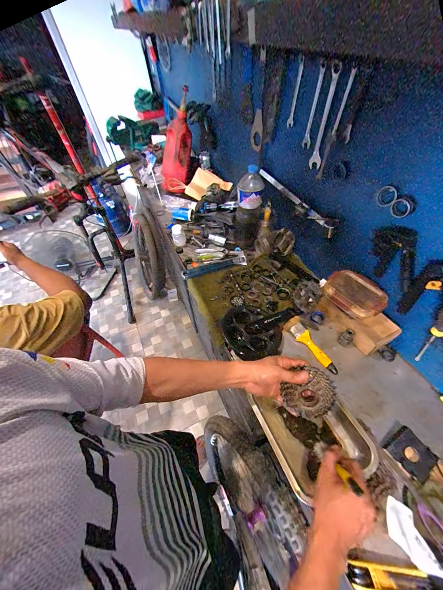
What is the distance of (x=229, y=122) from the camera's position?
1.031 meters

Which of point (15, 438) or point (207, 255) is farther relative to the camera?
point (207, 255)

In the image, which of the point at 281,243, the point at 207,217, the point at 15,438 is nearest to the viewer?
the point at 15,438

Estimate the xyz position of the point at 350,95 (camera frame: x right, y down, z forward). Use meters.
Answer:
(0.283, -0.440, 0.492)

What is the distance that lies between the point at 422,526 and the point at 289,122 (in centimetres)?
97.3

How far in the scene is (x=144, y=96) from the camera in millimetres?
1593

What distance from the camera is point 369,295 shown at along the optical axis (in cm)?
54.8

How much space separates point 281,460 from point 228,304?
0.441 metres

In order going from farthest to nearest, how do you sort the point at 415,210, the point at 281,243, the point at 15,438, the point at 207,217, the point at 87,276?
1. the point at 87,276
2. the point at 207,217
3. the point at 281,243
4. the point at 415,210
5. the point at 15,438

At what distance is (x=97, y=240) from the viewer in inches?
93.01

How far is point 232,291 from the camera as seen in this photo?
2.539ft

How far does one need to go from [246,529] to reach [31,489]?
35.47 inches

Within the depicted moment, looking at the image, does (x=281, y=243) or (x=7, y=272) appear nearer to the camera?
(x=281, y=243)

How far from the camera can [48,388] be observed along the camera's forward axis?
239mm

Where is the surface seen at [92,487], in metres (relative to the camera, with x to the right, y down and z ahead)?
(-0.124, 0.185, 0.215)

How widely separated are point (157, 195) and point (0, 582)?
47.85 inches

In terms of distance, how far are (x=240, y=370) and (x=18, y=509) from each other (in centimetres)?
34.9

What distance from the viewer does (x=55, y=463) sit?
193mm

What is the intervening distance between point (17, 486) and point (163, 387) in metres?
0.259

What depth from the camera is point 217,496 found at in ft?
3.500

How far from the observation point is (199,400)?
4.340 feet

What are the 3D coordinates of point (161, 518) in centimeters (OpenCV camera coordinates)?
(-7.7, 28.9, 29.0)

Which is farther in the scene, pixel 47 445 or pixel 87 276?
pixel 87 276
